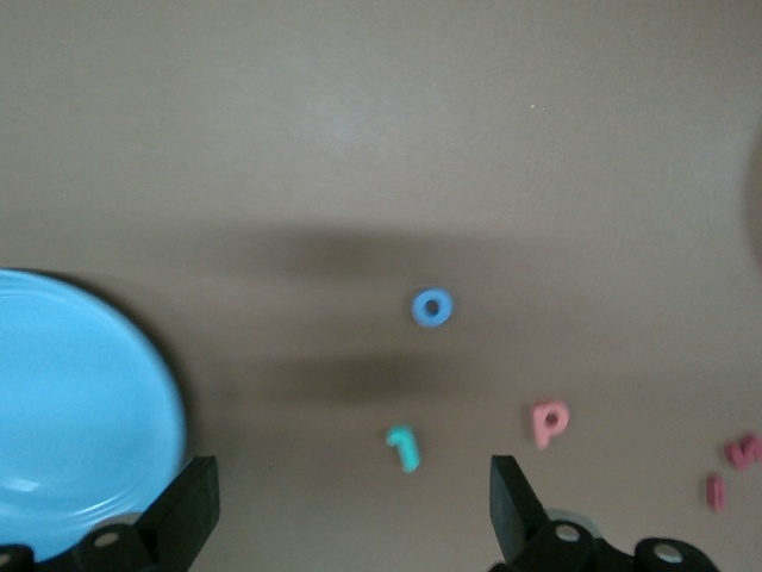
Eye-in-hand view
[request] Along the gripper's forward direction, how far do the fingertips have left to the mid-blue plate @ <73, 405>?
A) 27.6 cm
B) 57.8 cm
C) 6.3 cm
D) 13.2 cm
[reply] D)
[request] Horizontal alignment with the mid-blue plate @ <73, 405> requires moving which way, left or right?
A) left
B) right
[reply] A)
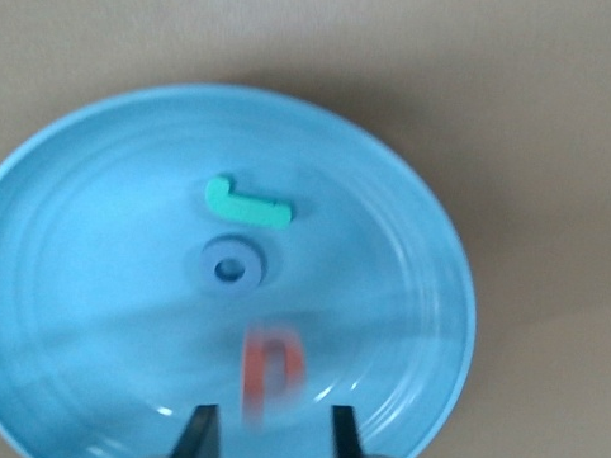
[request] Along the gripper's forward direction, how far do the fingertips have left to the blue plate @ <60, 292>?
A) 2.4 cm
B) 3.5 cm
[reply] B)
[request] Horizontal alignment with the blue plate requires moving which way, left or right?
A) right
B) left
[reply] B)
